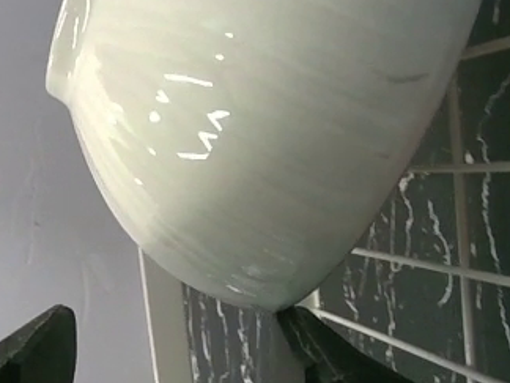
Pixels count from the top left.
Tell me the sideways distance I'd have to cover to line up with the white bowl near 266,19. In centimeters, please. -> For the white bowl near 266,19: 1.9 cm right.
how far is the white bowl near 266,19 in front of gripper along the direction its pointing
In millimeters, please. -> Looks like 16 mm.
